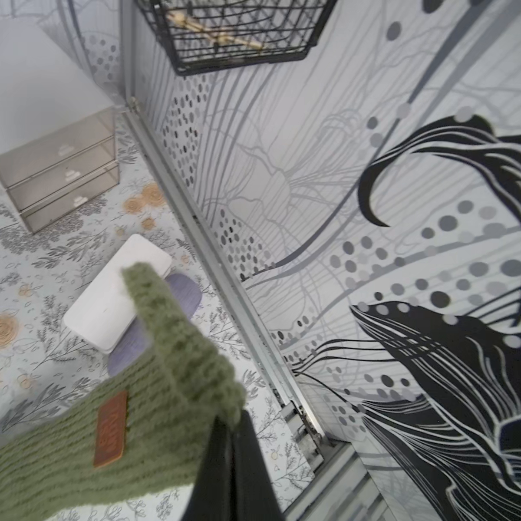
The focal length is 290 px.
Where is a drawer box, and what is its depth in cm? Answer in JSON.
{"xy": [48, 212], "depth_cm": 40.6}
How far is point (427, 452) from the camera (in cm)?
32.3
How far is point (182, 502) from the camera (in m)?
0.352
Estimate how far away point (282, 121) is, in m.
0.332
